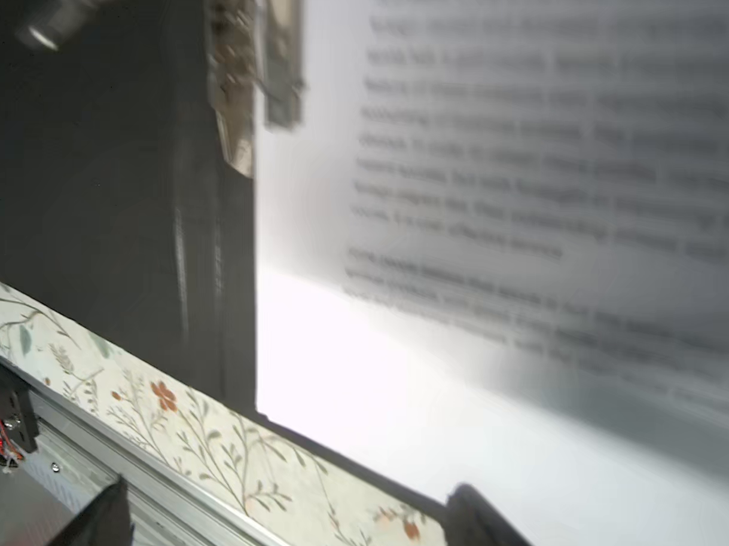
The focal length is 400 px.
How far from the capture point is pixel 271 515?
0.192m

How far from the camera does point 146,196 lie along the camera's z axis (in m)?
0.157

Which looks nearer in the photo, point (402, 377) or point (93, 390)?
point (402, 377)

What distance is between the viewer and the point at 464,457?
139 mm

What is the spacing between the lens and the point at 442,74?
0.107 meters

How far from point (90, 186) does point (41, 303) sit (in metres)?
0.108

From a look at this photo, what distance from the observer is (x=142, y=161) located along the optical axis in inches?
5.95

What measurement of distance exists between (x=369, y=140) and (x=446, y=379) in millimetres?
73

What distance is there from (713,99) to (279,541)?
0.218m

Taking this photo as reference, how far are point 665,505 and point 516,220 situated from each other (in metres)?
0.080

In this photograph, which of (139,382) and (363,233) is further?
(139,382)

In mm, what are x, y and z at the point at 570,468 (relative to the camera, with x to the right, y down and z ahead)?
(57, 52, 127)

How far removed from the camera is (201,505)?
0.712 ft

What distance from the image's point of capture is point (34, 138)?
17.4 cm

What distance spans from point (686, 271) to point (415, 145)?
66mm

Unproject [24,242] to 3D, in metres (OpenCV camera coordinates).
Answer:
(-0.201, -0.017, 0.206)

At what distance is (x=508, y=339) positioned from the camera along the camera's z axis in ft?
0.399

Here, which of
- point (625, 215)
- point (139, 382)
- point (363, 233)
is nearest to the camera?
point (625, 215)

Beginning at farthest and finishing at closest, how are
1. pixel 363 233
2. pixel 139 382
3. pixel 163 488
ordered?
pixel 163 488 > pixel 139 382 > pixel 363 233

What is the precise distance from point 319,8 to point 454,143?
0.050 meters

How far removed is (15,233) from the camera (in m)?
0.208

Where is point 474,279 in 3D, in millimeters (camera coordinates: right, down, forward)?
(29, 2, 120)

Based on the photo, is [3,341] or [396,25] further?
[3,341]
